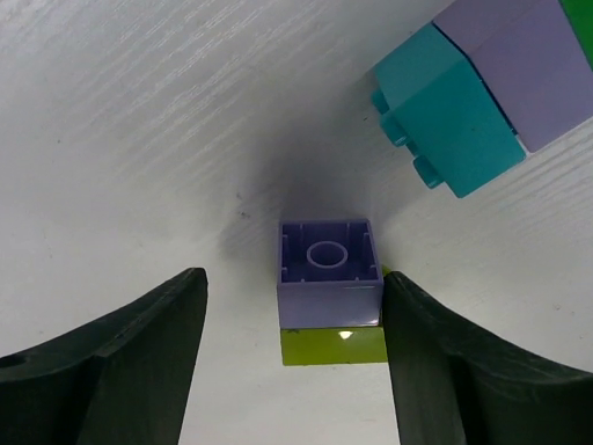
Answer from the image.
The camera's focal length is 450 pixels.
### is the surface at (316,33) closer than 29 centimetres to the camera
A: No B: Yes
B

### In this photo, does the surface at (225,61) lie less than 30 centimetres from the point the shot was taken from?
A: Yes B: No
A

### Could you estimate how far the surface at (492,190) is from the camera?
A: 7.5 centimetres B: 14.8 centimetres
B

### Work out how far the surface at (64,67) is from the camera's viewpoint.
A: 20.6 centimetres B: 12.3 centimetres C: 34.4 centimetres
B

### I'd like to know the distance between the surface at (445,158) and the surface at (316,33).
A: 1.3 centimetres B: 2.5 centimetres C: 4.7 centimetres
C

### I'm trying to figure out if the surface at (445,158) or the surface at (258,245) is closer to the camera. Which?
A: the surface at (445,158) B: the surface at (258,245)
A

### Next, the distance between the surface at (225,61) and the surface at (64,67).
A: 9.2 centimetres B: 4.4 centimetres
B

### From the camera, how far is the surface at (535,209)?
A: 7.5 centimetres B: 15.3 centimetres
B

